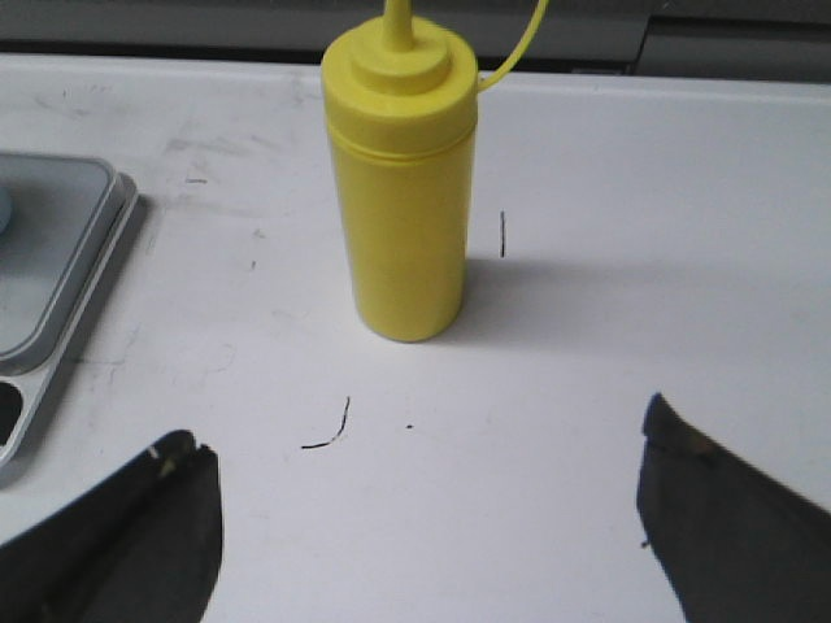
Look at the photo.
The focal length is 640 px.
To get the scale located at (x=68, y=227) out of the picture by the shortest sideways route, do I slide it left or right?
Left.
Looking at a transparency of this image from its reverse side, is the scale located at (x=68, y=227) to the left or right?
Right.
